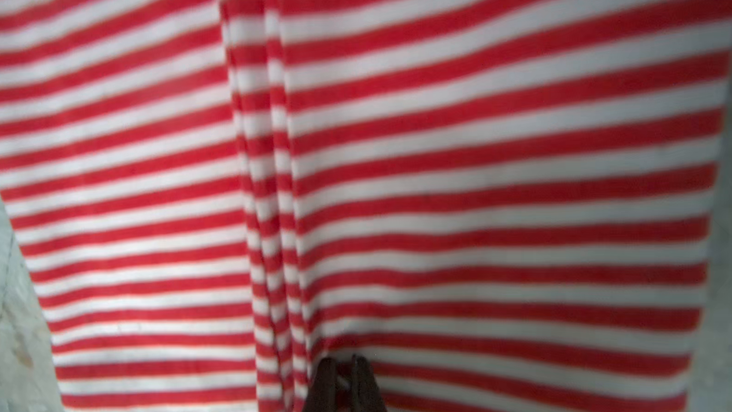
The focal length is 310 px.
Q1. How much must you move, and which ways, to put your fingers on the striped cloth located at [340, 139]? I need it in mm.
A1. Travel 1mm to the right, 63mm up and 21mm forward.

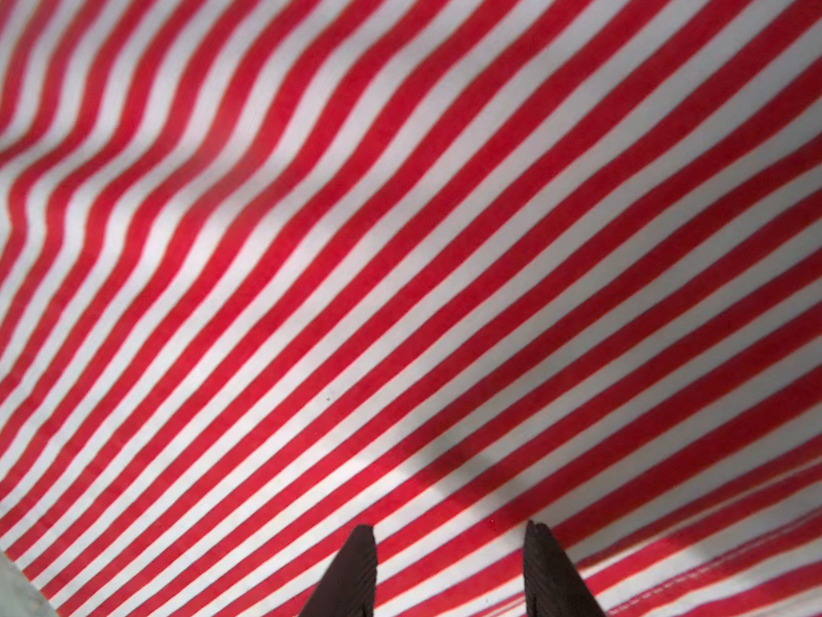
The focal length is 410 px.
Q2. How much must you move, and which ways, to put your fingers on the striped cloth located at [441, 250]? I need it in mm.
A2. Travel 0mm to the right, 59mm up and 27mm forward.

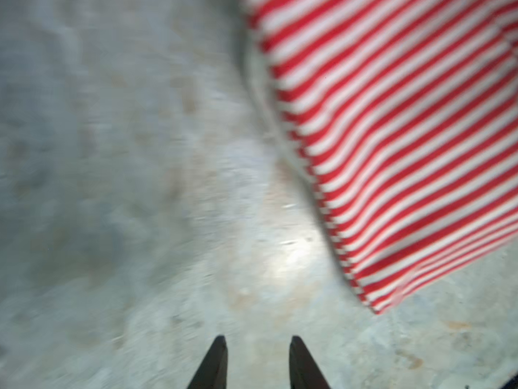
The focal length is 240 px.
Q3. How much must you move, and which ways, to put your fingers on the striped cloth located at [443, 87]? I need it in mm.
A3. Travel 91mm to the right, 82mm up and 70mm forward.

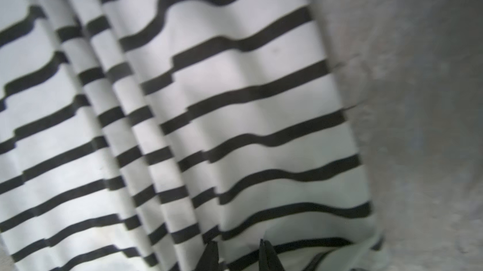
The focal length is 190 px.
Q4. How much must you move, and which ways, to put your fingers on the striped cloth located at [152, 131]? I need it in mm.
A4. Travel 38mm to the left, 52mm up and 20mm forward.

